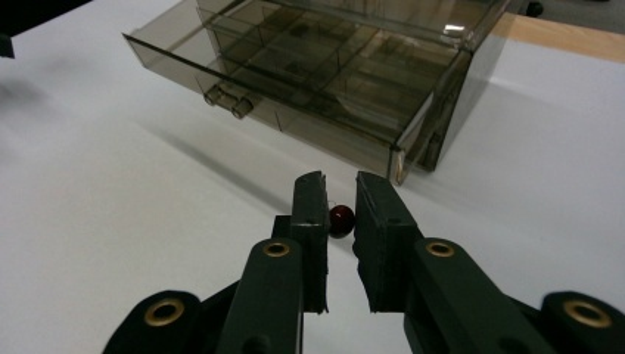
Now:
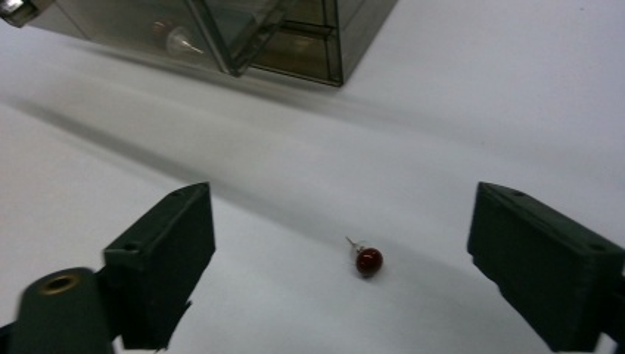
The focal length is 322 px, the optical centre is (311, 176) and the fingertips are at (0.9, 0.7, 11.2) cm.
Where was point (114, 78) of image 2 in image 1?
[245, 130]
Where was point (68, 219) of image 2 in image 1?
[221, 243]
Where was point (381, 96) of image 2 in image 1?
[462, 185]
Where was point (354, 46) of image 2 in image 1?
[447, 145]
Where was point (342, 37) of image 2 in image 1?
[444, 142]
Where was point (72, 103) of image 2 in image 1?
[213, 146]
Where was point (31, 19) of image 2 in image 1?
[248, 112]
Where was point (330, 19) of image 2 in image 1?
[439, 131]
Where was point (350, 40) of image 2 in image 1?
[446, 142]
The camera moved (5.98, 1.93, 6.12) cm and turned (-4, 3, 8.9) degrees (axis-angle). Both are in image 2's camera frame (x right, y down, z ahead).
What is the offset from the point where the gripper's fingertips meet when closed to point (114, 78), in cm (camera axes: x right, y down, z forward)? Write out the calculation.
Same point in image 1: (245, 130)
Lens distortion: small
Corrected for the turn = (245, 130) rotated by (4, -3, -8.9) degrees = (218, 119)
Parallax in x = 218 - 114 = 104 px
Pixels from centre = 218 - 311 = -93 px
Depth = (focal length * move right - pixels from centre * move ahead) / parallax = (322 * 5.98 - (-93) * 6.12) / 104 = (1925.56 - (-569.16)) / 104 = 2494.72 / 104 = 24.0 cm
Right of the camera ~ -14.9 cm
Down from the camera ~ -7.4 cm
From the fingertips = (right, down, depth) - fingertips = (-14.9, -7.4, 24.0) - (0.9, 0.7, 11.2) = (-15.8, -8.1, 12.8) cm
Between the fingers? no
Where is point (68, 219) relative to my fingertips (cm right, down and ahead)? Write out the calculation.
Same point in image 1: (221, 243)
Lens distortion: small
Corrected for the turn = (221, 243) rotated by (4, -3, -8.9) degrees = (214, 235)
Parallax in x = 214 - 68 = 146 px
Pixels from centre = 214 - 311 = -97 px
Depth = (focal length * move right - pixels from centre * move ahead) / parallax = (322 * 5.98 - (-97) * 6.12) / 146 = (1925.56 - (-593.64)) / 146 = 2519.2 / 146 = 17.3 cm
Right of the camera = (x - centre x) * depth / focal length = (68 - 311) * 17.3 / 322 = -13.1 cm
Down from the camera = (y - centre y) * depth / focal length = (219 - 176) * 17.3 / 322 = 2.3 cm
From the fingertips = (right, down, depth) - fingertips = (-13.1, 2.3, 17.3) - (0.9, 0.7, 11.2) = (-14.0, 1.6, 6.1) cm
Between the fingers? no
